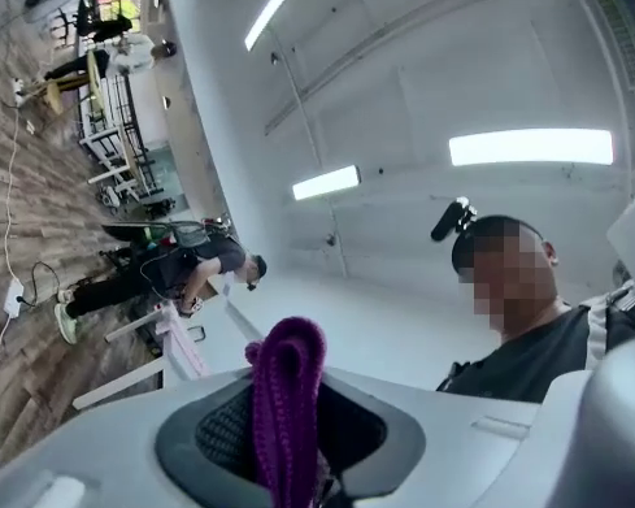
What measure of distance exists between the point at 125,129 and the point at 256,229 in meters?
3.09

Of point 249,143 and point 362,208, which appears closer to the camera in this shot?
point 362,208

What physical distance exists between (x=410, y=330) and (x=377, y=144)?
2143 millimetres

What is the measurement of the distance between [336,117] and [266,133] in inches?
70.70

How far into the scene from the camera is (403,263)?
2.44 meters

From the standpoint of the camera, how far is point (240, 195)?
3.54 m

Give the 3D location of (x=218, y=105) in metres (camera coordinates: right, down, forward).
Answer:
(-1.776, -2.938, 3.052)

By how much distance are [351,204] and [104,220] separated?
382.8cm

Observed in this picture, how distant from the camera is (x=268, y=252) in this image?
4.00 metres

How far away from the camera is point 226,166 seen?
329.1cm

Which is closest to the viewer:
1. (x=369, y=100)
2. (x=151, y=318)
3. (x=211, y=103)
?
(x=151, y=318)

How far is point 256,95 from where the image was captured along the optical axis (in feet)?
11.06

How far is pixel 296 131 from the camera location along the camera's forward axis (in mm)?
3109

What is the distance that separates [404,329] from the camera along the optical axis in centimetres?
185.4

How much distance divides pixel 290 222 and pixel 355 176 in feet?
7.00

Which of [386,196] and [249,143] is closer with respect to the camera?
[386,196]

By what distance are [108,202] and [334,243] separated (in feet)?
12.67

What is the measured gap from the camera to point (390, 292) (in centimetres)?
252.2

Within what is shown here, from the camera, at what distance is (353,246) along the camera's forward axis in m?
2.92

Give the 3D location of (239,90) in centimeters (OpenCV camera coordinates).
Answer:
(-143.2, -339.3, 320.8)

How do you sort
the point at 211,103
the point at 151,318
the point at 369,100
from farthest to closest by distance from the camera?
the point at 211,103
the point at 369,100
the point at 151,318

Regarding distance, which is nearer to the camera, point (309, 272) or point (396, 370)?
point (396, 370)

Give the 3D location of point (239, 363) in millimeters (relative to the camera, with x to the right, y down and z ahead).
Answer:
(-852, 1237, 1899)
